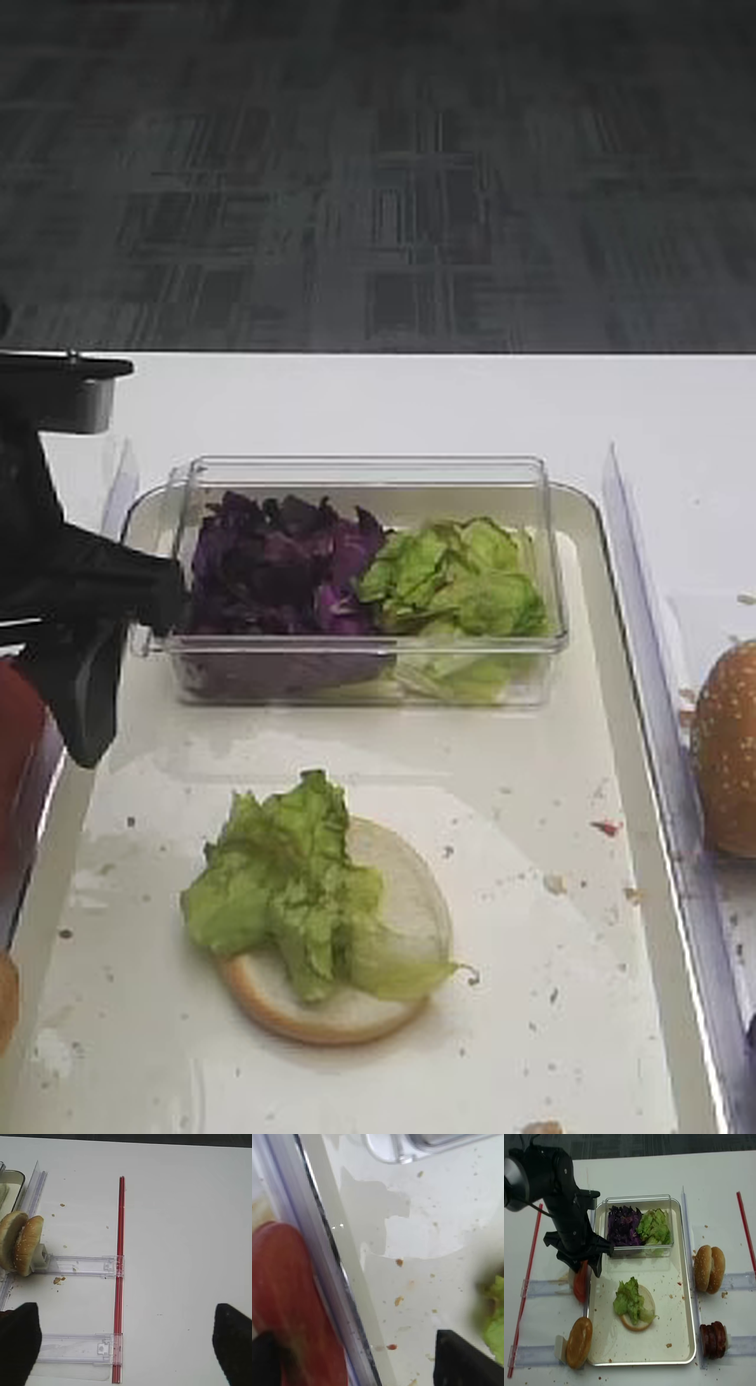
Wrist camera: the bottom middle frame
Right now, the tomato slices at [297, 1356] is 2 centimeters from the gripper tips.
